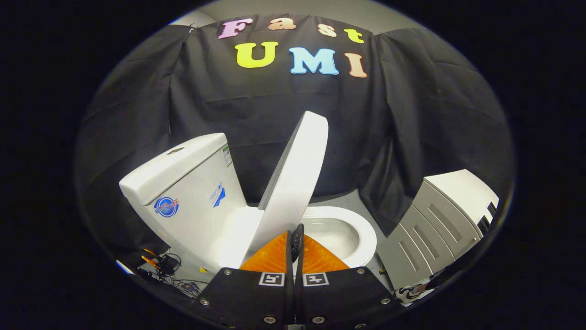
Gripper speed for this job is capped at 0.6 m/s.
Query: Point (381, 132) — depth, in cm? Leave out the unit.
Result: 107.6
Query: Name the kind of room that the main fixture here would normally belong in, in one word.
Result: Bathroom
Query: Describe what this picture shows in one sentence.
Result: A fisheye view shows a gripper with orange fingertips in front of a white toilet, with colorful letters on a black cloth backdrop behind it.
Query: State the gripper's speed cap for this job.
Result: 0.6 m/s
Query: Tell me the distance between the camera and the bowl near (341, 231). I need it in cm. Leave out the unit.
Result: 51.1
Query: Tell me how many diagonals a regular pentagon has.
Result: A regular pentagon has five diagonals.
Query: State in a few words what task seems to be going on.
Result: Raising or lowering a toilet lid
